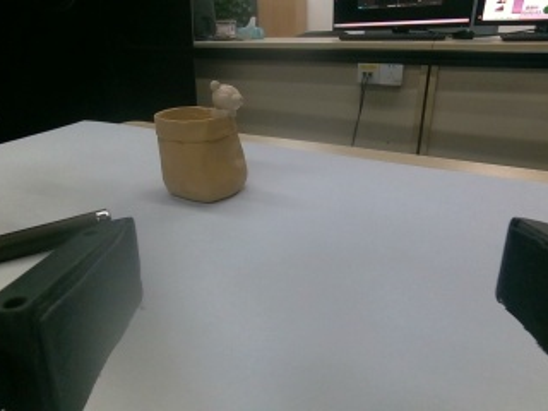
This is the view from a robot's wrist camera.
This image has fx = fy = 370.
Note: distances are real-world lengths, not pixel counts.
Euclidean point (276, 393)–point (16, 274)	20.5 cm
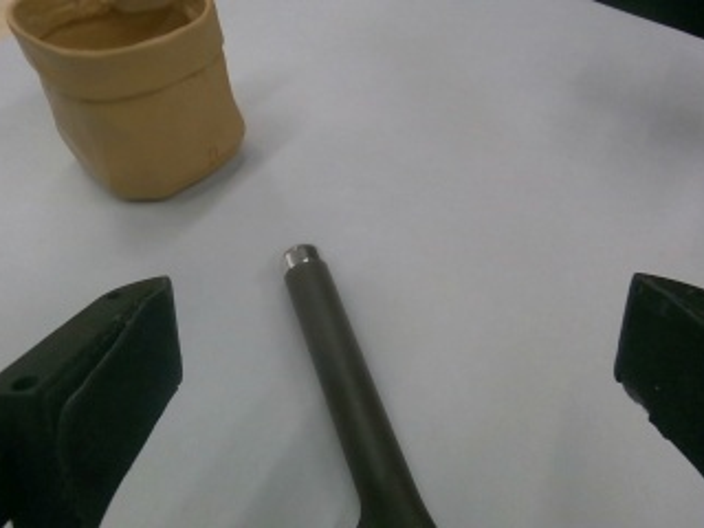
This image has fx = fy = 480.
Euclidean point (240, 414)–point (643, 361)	13.4 cm
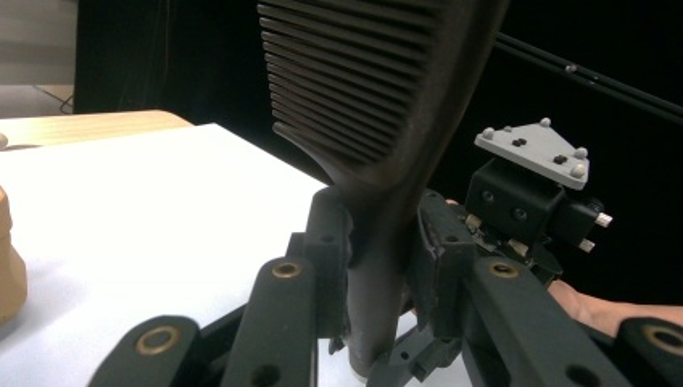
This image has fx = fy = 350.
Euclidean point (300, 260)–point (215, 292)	22.5 cm
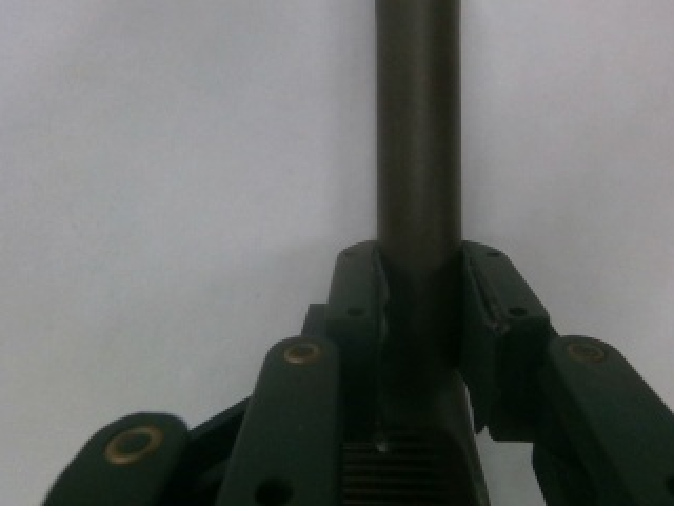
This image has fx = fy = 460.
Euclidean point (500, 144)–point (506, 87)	1.5 cm
